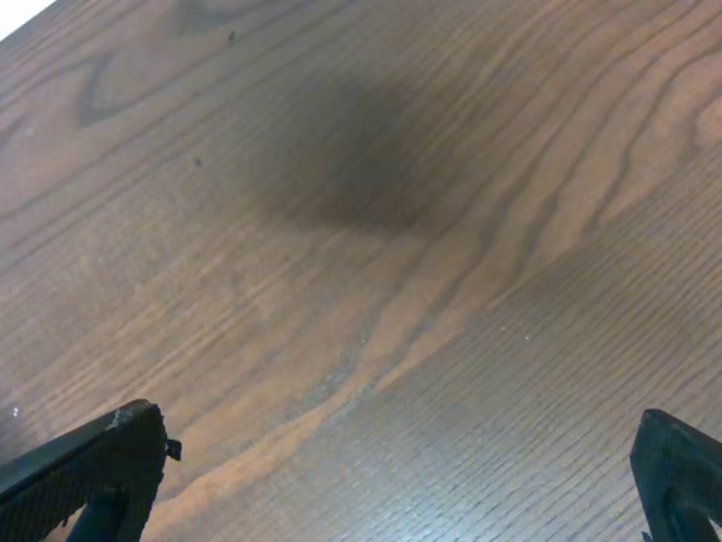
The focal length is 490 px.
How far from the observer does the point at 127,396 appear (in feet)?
0.953

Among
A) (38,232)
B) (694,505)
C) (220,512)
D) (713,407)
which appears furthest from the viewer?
(38,232)

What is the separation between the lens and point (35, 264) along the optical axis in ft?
1.045

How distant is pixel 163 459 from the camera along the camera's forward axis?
10.2cm

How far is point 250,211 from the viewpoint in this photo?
0.296m

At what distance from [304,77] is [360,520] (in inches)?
10.14

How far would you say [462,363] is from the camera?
0.843ft

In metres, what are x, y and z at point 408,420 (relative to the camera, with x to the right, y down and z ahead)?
(0.025, 0.079, 0.257)

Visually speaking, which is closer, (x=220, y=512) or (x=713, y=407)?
(x=713, y=407)

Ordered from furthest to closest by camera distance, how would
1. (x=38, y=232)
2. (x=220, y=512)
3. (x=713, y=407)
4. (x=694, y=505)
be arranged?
1. (x=38, y=232)
2. (x=220, y=512)
3. (x=713, y=407)
4. (x=694, y=505)

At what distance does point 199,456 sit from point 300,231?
138 millimetres

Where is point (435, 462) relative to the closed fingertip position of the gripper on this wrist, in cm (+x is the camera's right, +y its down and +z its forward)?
(3.3, 6.5, 15.6)

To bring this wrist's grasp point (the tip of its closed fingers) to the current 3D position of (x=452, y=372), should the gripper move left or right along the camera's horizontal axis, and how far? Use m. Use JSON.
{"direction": "right", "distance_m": 0.043}

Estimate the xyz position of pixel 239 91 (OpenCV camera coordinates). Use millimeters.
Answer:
(-76, -114, 313)

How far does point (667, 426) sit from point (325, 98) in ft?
0.877

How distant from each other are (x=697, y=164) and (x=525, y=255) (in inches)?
4.13

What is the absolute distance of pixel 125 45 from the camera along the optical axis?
0.336 meters

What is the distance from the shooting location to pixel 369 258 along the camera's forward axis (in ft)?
0.909

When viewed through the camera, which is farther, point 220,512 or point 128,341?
point 128,341

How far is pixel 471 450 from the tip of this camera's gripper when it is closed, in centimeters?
17.2

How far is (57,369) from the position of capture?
11.90 inches

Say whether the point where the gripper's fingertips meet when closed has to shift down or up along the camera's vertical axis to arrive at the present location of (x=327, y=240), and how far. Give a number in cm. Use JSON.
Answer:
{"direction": "up", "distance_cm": 5.2}

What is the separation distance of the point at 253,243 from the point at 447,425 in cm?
15.1

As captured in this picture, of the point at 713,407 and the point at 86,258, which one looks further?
the point at 86,258

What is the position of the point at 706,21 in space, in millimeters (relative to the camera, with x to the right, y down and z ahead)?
(197, -142, 263)

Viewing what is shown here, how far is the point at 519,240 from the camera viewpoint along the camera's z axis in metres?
0.263

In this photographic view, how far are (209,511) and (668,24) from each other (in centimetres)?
37.5
